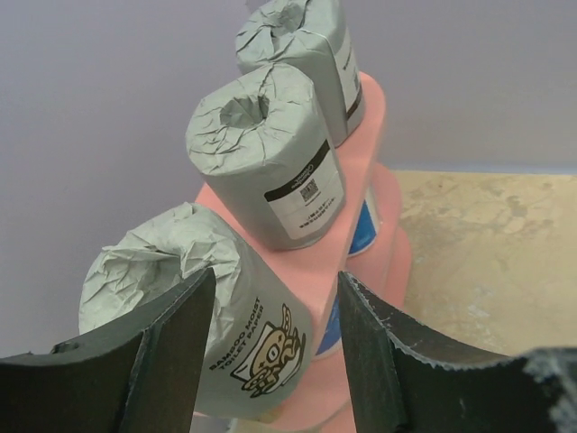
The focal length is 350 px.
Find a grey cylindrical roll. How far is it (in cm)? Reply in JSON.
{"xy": [259, 144], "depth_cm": 22.4}
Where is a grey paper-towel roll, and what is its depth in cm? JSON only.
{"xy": [257, 355], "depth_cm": 18.6}
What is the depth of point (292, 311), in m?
0.222
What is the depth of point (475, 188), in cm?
68.0
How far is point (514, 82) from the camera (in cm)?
54.3
